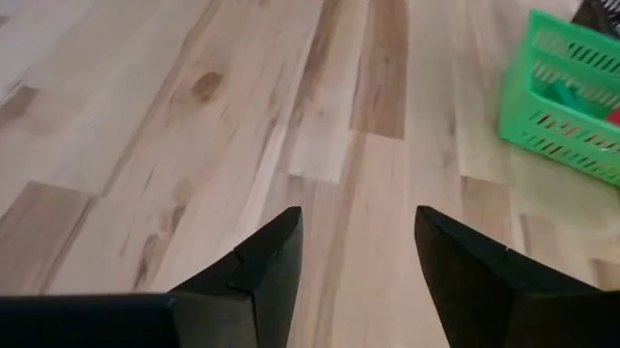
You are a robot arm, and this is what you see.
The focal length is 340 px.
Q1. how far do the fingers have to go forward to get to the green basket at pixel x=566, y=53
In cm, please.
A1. 21.1

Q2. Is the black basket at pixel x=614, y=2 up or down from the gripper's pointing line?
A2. up

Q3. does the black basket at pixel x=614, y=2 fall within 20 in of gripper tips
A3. yes

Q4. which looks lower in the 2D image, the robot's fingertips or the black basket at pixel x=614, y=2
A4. the robot's fingertips

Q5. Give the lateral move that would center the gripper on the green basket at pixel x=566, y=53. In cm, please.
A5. 19.3 right

